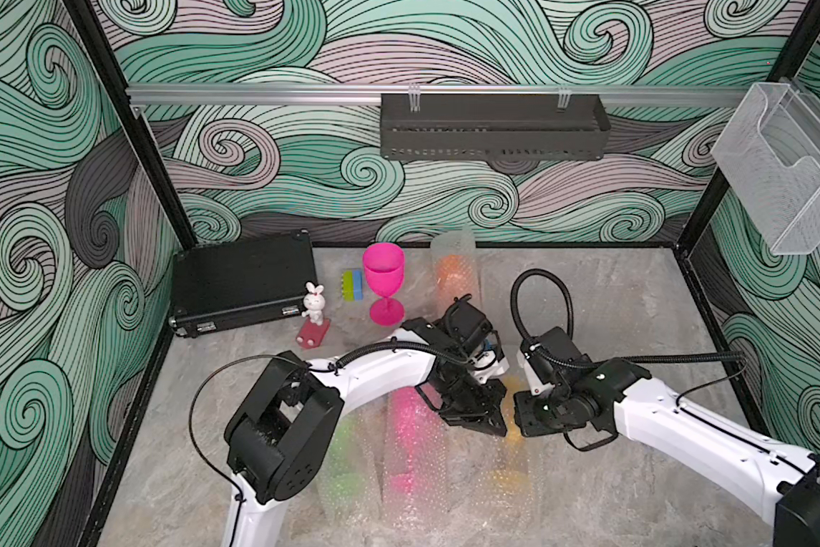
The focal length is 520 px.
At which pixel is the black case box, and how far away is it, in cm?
(270, 276), 116.0 cm
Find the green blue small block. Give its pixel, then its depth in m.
(350, 283), 1.164 m
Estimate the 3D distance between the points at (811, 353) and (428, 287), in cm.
71.3
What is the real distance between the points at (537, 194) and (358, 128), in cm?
42.8
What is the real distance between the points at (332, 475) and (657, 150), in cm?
90.4
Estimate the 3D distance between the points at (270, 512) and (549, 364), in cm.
38.2
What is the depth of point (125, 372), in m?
1.007
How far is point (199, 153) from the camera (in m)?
1.094
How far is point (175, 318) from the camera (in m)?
1.016
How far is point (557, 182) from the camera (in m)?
1.160
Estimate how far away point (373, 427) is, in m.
0.946
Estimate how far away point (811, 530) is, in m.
0.409
